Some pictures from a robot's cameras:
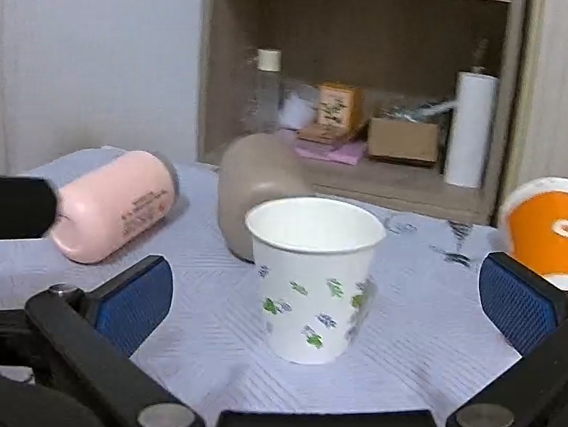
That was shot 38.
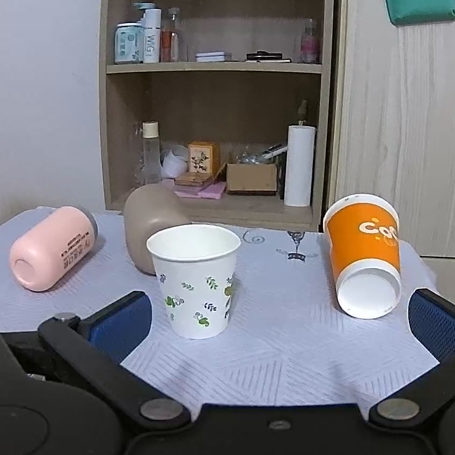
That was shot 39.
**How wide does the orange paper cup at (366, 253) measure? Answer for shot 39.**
0.070 meters

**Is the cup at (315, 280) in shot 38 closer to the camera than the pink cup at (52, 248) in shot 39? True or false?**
true

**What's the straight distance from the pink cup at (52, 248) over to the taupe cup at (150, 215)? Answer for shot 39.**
0.111 meters

